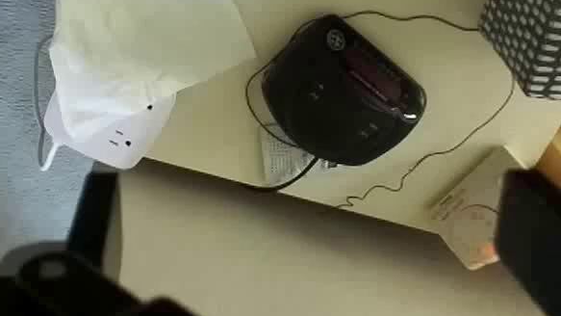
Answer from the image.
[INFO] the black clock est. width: 127mm
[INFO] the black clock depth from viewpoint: 579mm
